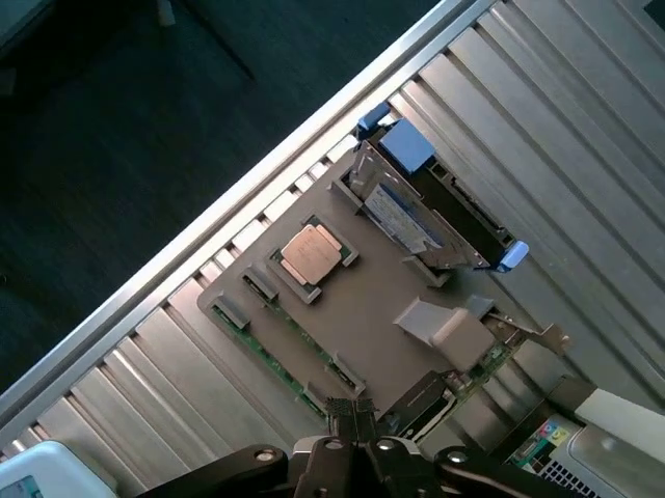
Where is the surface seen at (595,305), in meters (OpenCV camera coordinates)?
(0.254, 0.050, 0.390)

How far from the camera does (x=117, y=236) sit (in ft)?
3.93

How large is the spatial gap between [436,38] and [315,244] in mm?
235

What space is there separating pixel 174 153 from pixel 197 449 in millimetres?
1038

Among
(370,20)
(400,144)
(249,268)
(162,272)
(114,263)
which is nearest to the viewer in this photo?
(400,144)

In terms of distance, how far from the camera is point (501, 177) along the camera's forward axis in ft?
1.29

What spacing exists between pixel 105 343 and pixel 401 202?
29.8cm

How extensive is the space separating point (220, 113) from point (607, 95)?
41.98 inches

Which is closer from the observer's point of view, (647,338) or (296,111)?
(647,338)

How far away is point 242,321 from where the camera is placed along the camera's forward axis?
1.165ft

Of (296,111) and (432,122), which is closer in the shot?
(432,122)

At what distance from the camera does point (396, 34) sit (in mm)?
1271

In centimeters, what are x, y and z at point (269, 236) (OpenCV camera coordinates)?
(-5.7, -1.6, 37.5)

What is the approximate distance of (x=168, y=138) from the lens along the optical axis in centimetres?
122.3

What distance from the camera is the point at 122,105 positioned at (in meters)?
1.23

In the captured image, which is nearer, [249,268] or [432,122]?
[249,268]

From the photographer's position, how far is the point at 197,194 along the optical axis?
121.4 centimetres

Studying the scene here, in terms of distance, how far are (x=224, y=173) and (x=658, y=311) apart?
1.09 m

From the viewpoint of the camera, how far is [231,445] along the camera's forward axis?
14.62 inches

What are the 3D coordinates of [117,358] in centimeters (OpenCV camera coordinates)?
(-19.5, 9.6, 37.1)

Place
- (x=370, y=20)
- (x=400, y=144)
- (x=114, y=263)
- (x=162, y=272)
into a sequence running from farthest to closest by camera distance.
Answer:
(x=370, y=20), (x=114, y=263), (x=162, y=272), (x=400, y=144)

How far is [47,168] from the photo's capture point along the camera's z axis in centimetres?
120.9

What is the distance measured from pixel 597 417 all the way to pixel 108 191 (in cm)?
128.7
